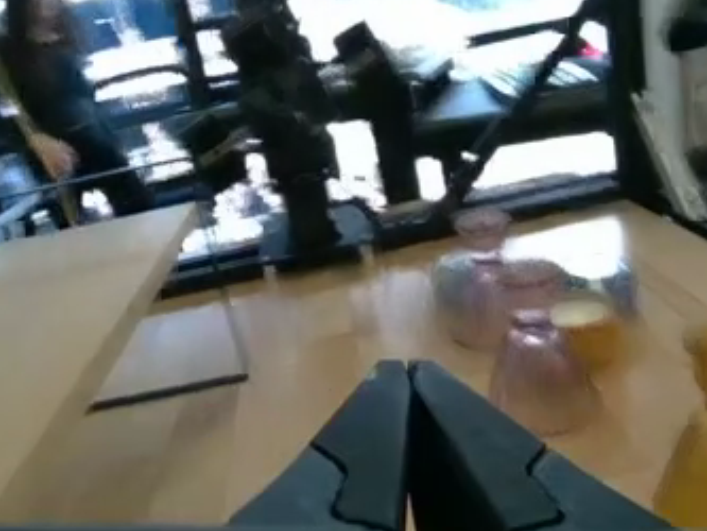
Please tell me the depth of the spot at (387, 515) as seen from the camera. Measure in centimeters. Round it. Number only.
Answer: 6
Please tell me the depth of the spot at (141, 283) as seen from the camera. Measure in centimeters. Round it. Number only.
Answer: 34
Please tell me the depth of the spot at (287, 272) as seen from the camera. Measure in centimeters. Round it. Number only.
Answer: 76
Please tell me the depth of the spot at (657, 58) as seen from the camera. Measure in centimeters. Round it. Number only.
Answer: 71
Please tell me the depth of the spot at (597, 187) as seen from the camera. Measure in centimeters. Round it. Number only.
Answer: 78
